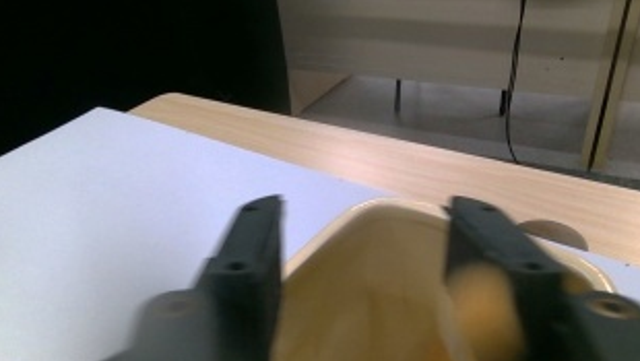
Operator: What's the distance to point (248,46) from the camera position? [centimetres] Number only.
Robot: 128.1
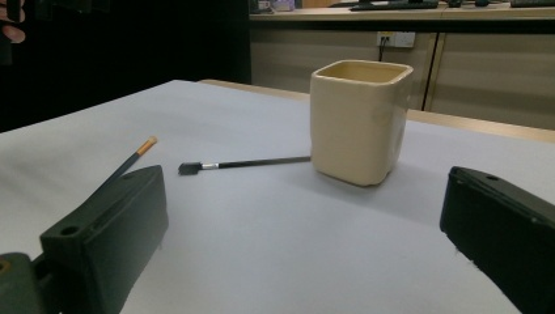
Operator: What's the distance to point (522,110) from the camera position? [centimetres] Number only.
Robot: 122.9
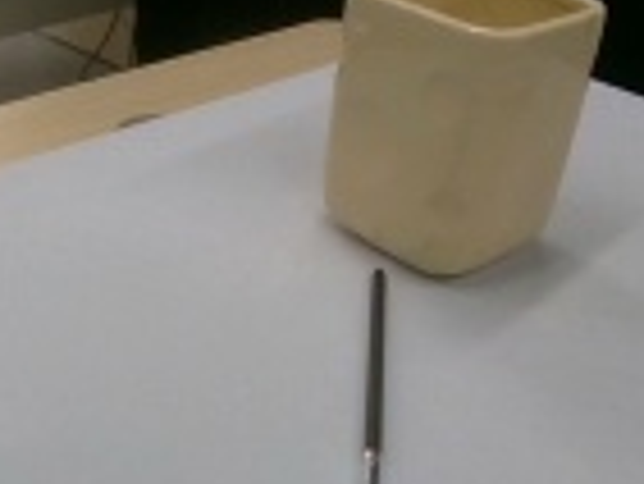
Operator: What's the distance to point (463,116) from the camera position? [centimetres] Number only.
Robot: 38.1
